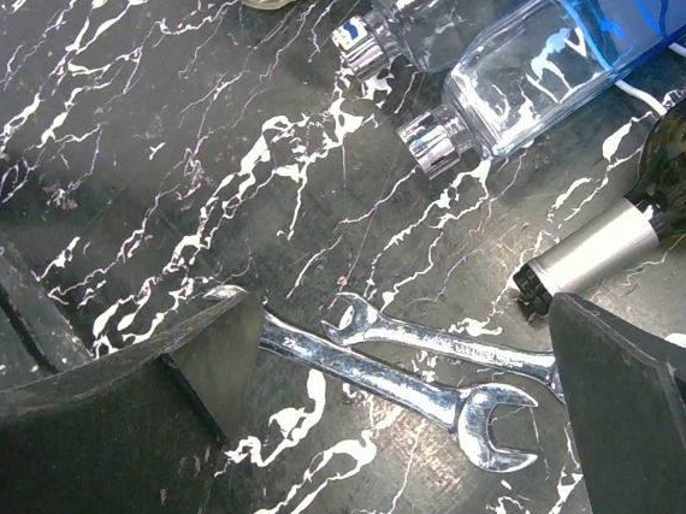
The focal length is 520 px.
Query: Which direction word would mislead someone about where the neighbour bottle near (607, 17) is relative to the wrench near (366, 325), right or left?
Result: Left.
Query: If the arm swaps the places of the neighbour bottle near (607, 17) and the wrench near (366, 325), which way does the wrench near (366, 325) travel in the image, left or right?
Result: Right.
